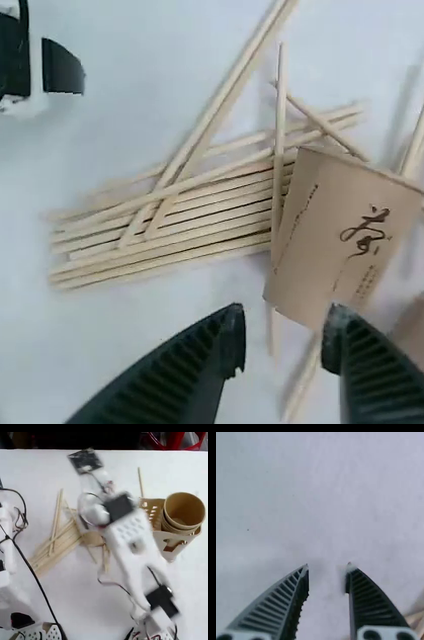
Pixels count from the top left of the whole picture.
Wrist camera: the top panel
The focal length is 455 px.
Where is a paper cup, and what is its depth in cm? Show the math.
Location: (341, 244)
Edge pixels: (299, 323), (366, 165)
Size in the image = sqrt((366 - 299)**2 + (323 - 165)**2) = 172 px
Real size ~ 8.1 cm
Depth = focal length * real size / size in the image = 455 * 8.1 / 172 = 21.4 cm
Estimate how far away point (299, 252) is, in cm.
21.7
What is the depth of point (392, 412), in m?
0.087
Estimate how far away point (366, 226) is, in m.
0.210
